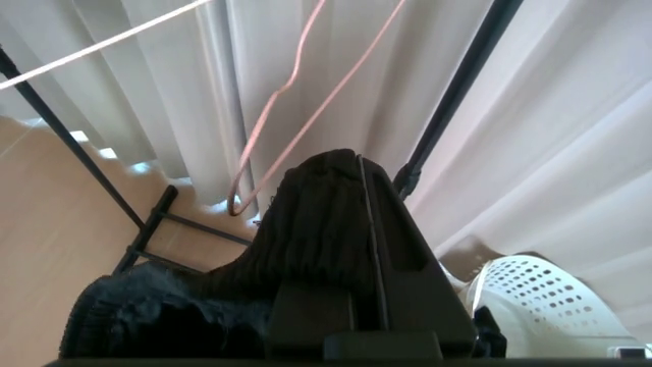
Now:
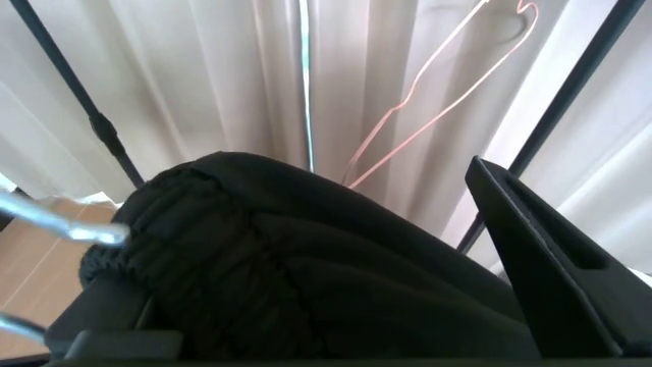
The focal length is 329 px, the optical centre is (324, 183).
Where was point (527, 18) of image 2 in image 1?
out of view
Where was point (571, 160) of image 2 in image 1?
[518, 143]
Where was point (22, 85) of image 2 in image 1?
out of view
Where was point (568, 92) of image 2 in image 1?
[477, 51]
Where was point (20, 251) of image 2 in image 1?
out of view
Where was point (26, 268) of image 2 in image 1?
out of view
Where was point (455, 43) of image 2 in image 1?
out of view
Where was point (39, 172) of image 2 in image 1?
out of view
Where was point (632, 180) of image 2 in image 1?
[578, 175]
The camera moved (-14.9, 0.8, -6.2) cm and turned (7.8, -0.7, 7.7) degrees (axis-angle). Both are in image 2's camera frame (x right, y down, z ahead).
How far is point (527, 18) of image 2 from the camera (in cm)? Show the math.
Match in image 1: out of view, so can't triangulate
Depth ≈ 46.3 cm
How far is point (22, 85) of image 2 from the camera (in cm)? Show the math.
Match in image 1: out of view, so can't triangulate
Depth ≈ 92.9 cm
